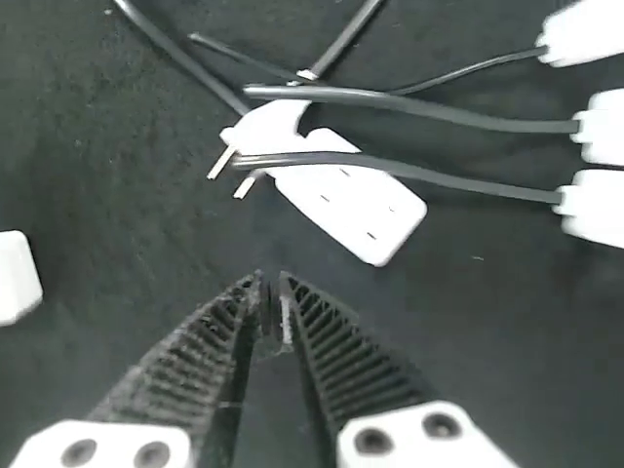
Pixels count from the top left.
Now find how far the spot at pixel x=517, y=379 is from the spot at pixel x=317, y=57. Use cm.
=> About 17 cm
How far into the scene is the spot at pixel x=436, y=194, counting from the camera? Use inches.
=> About 7 in
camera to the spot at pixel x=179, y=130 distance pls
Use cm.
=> About 17 cm
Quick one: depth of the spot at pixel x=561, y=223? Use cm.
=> About 19 cm
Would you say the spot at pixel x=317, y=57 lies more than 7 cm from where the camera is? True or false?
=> True
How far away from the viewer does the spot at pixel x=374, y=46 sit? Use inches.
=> About 7 in
